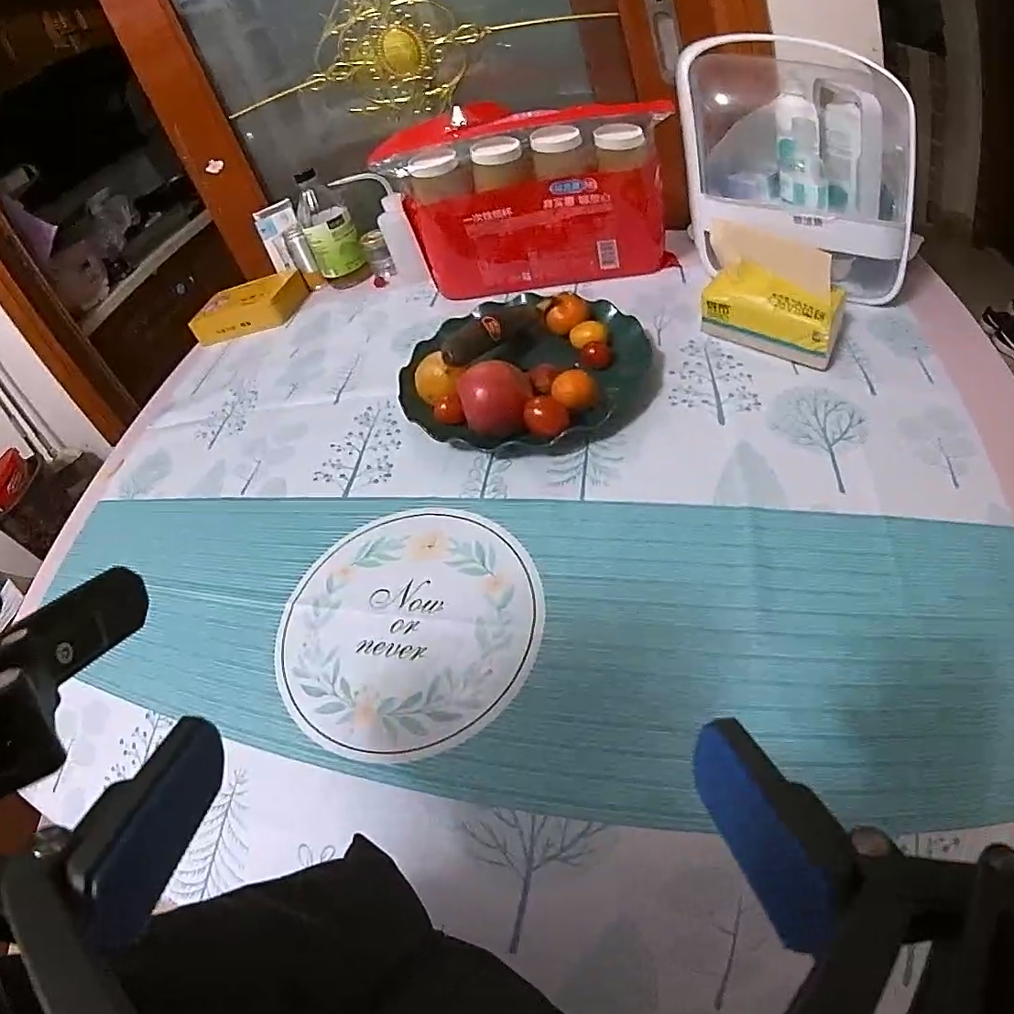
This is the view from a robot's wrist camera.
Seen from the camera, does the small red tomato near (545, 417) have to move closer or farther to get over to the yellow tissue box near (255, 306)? farther
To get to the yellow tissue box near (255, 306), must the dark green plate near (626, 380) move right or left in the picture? left
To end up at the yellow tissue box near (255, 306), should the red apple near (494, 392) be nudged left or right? left
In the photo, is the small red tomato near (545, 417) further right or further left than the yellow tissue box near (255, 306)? right
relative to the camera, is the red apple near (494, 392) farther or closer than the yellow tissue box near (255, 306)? closer
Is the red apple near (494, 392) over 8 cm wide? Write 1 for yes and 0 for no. 0
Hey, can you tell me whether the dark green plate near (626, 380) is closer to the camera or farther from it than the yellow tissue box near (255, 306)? closer
